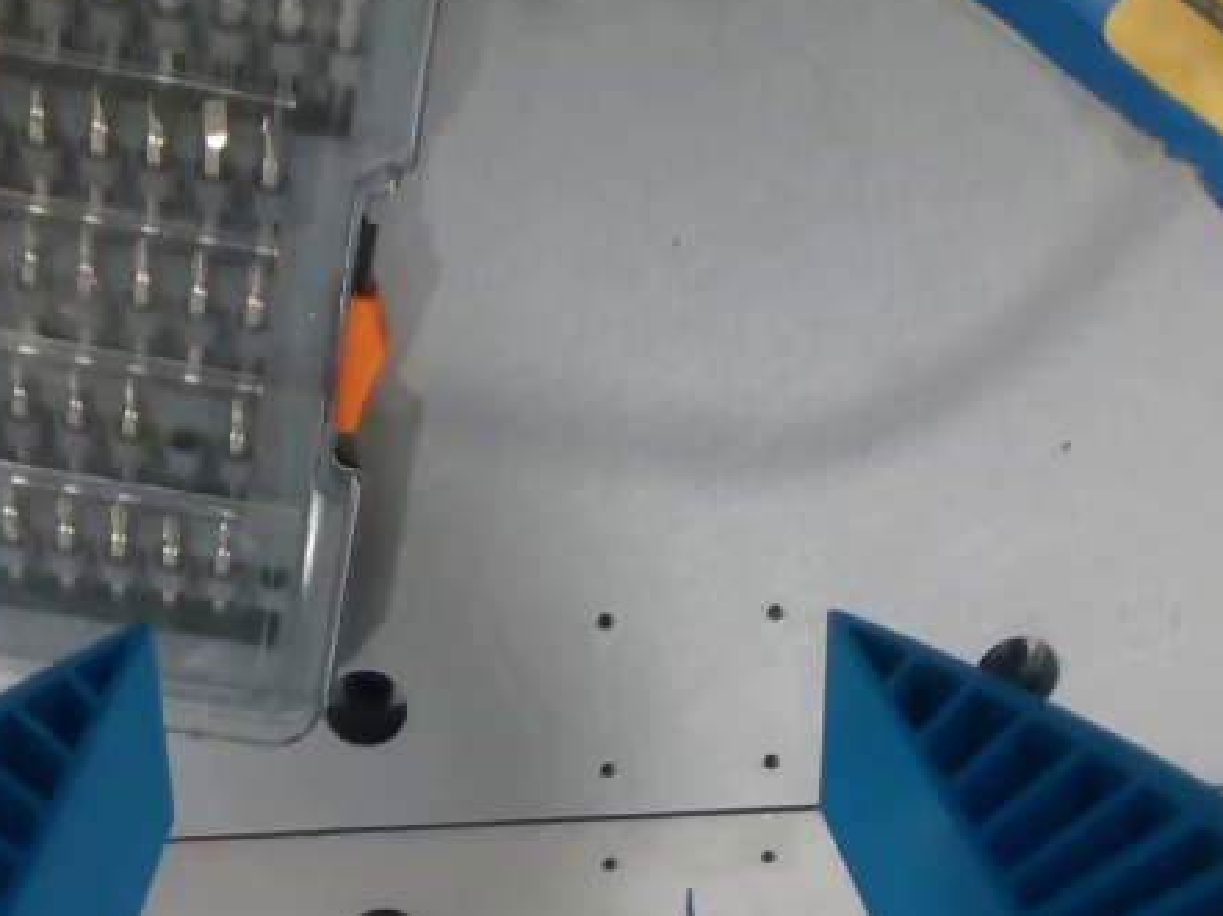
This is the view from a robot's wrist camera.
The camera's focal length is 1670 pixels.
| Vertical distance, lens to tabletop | 32 centimeters |
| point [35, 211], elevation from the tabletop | 2 centimeters |
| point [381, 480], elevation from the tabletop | 0 centimeters |
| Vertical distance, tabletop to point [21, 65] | 2 centimeters |
